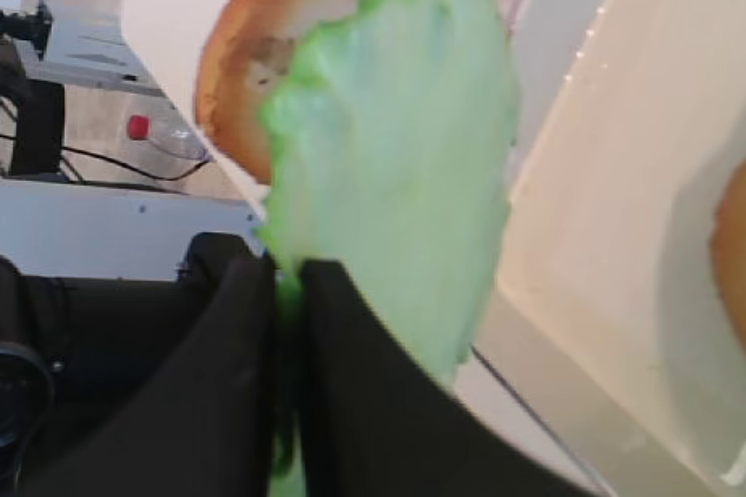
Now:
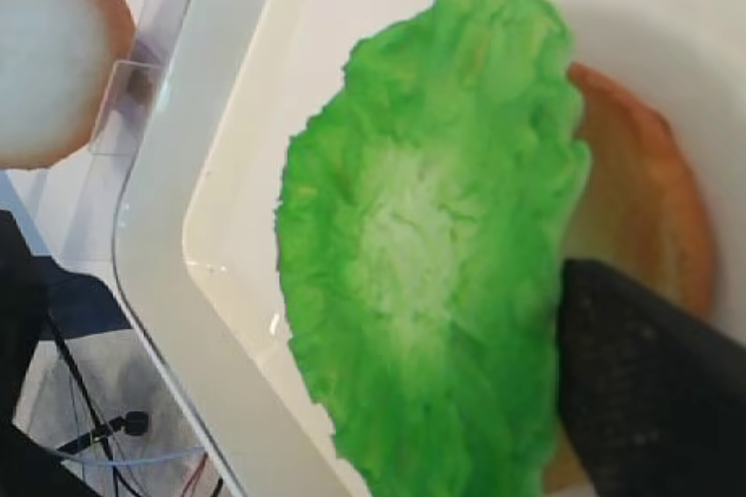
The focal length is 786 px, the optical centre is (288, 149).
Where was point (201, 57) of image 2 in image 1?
[529, 67]
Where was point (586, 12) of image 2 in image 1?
out of view
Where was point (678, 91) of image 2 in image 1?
out of view
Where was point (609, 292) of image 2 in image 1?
on the gripper
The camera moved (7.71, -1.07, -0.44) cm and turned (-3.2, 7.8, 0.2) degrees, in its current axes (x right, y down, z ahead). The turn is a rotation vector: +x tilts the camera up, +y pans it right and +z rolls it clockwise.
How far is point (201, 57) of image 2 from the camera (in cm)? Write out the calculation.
Match in image 1: (529, 67)
Lens distortion: small
With the camera's turn undone = (529, 67) rotated by (3.2, -7.8, -0.2) degrees = (417, 25)
Disparity in x = 417 - 201 = 216 px
Pixels from centre = 417 - 288 = 129 px
Depth = (focal length × move right - pixels from centre × move ahead) / disparity = (786 × 7.71 - 129 × (-0.44)) / 216 = (6060.06 - (-56.76)) / 216 = 6116.82 / 216 = 28.3 cm
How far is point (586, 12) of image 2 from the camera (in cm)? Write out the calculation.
Match in image 1: out of view, so can't triangulate
Estimated depth ≈ 18.8 cm
